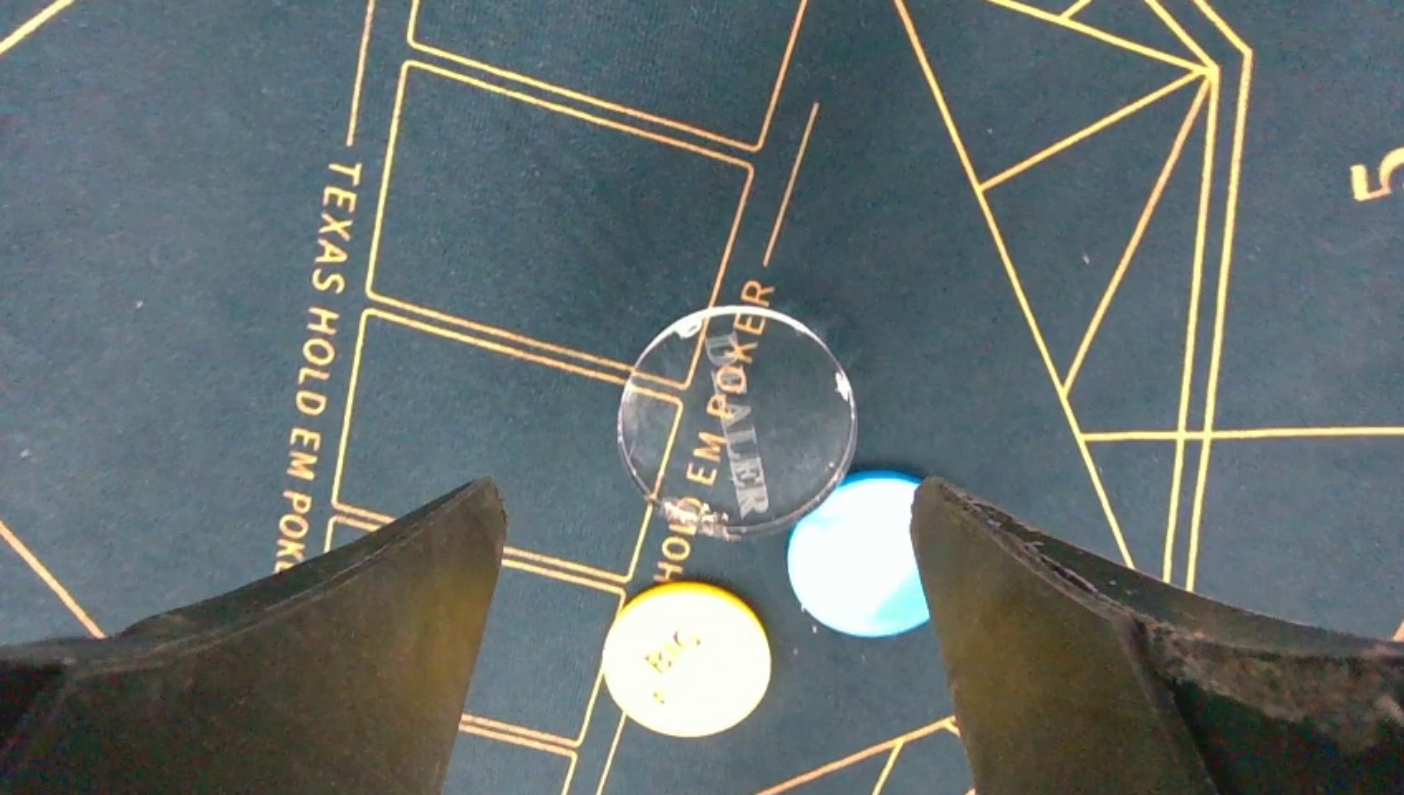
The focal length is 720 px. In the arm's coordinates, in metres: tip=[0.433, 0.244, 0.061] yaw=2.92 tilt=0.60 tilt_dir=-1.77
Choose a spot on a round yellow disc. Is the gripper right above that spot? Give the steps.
Round yellow disc: at (684, 641)
Going straight down, the gripper lands at: (709, 423)
Offset right in the picture ≈ -0.008 m
Offset up in the picture ≈ -0.066 m
Picture right, in the arm's axes = (cos(yaw), sin(yaw)) = (cos(2.92), sin(2.92)) = (-0.976, 0.220)
Picture up, in the arm's axes = (-sin(yaw), cos(yaw)) = (-0.220, -0.976)
Move = offset right * picture right + offset up * picture up = -0.008 * (-0.976, 0.220) + (-0.066) * (-0.220, -0.976) = (0.022, 0.063) m
New position = tip + move = (0.433, 0.244) + (0.022, 0.063) = (0.455, 0.307) m
Distance to move = sqrt(0.022^2 + 0.063^2) = 0.067 m
Lined up (within 0.02 m)? 0.067 >= 0.02, so no
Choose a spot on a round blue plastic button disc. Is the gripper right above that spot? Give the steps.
Round blue plastic button disc: at (855, 580)
Going straight down, the gripper lands at: (709, 423)
Offset right in the picture ≈ 0.041 m
Offset up in the picture ≈ -0.046 m
Picture right, in the arm's axes = (cos(yaw), sin(yaw)) = (cos(2.92), sin(2.92)) = (-0.976, 0.220)
Picture up, in the arm's axes = (-sin(yaw), cos(yaw)) = (-0.220, -0.976)
Move = offset right * picture right + offset up * picture up = 0.041 * (-0.976, 0.220) + (-0.046) * (-0.220, -0.976) = (-0.030, 0.054) m
New position = tip + move = (0.433, 0.244) + (-0.030, 0.054) = (0.403, 0.298) m
Distance to move = sqrt((-0.030)^2 + 0.054^2) = 0.062 m
Lined up (within 0.02 m)? 0.062 >= 0.02, so no
